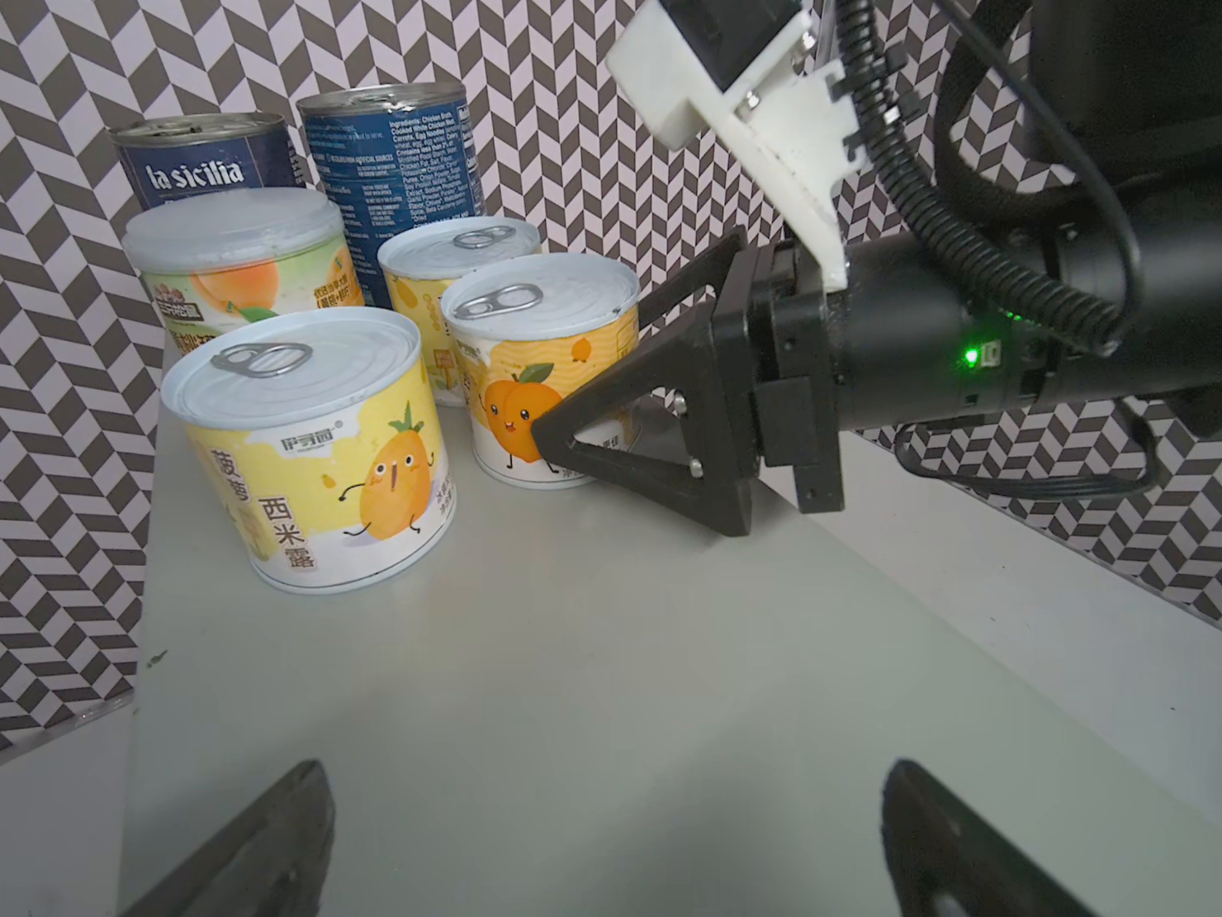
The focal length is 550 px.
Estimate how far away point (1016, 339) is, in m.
0.15
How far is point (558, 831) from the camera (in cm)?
12.6
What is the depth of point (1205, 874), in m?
0.12
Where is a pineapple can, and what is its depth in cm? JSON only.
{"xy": [300, 386], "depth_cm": 16.5}
